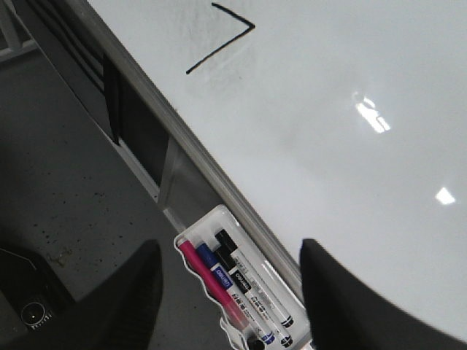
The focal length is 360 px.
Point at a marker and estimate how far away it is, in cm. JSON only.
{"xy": [271, 300], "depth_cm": 44.5}
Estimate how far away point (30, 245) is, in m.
0.997
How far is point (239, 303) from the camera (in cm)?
43.6
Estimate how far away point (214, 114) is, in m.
0.322
